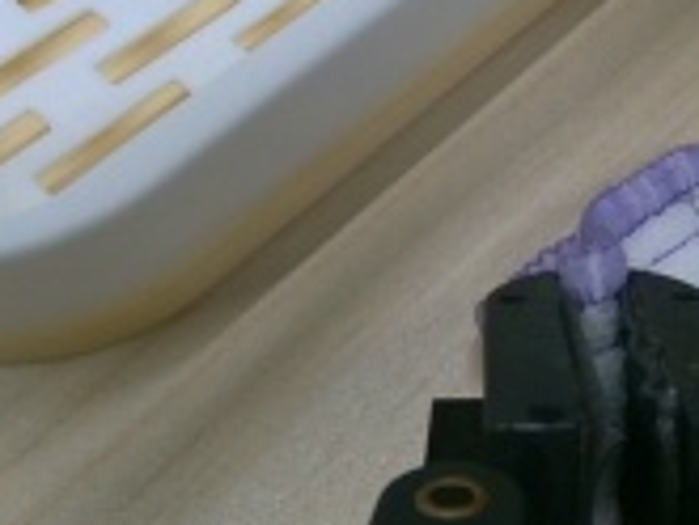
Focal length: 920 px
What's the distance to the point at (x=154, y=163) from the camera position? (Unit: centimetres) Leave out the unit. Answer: 10.6
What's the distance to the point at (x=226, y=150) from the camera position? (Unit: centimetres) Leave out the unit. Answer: 11.0
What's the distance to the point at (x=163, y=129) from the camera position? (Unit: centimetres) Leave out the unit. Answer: 10.8
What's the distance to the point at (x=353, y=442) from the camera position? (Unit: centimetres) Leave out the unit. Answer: 11.3
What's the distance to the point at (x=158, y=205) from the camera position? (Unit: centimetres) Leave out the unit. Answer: 10.8
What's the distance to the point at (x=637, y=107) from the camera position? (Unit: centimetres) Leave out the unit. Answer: 13.6
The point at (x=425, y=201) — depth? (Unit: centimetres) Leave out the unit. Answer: 13.0
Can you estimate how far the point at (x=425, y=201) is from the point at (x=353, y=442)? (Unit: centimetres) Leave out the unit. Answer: 3.6
